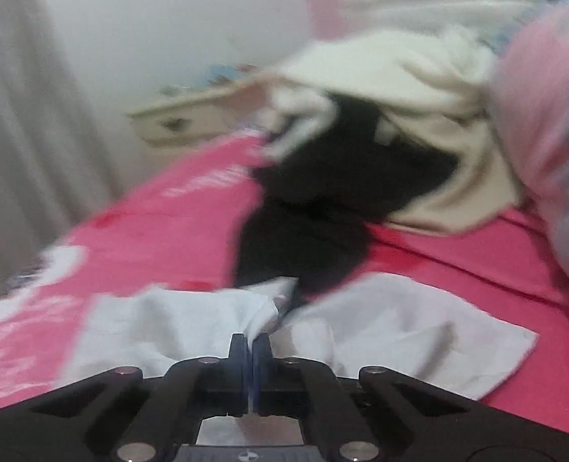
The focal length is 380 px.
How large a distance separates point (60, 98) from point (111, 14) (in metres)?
0.409

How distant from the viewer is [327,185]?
1.377 ft

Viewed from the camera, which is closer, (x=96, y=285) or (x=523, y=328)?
(x=523, y=328)

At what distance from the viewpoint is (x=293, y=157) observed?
45.7cm

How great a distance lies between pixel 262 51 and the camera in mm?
1390

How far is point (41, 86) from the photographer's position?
1140 millimetres

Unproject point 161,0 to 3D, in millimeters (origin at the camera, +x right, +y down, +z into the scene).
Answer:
(-493, -986, 1341)

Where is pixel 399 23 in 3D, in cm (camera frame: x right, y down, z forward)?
(35.2, -61.8, 98.0)

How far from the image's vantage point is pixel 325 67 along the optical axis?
1.709ft

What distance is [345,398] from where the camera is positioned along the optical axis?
7.4cm

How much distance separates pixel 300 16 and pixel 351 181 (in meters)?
1.077

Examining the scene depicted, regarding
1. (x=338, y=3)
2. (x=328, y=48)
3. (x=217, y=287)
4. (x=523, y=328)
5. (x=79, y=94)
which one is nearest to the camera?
(x=523, y=328)

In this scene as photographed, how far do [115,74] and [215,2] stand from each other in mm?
508

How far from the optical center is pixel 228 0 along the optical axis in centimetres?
132.7

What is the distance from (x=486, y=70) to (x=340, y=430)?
0.467 meters

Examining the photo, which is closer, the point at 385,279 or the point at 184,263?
the point at 385,279

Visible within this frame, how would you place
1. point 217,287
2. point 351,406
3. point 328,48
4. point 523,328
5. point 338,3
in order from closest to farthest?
point 351,406 < point 523,328 < point 217,287 < point 328,48 < point 338,3

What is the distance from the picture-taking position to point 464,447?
54 millimetres

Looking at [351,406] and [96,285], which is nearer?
[351,406]

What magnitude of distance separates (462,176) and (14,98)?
4.556ft

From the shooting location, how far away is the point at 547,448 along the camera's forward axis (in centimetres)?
4.8

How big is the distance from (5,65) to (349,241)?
1.370 meters

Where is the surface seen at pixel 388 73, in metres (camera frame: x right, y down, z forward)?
(0.138, -0.205, 0.455)
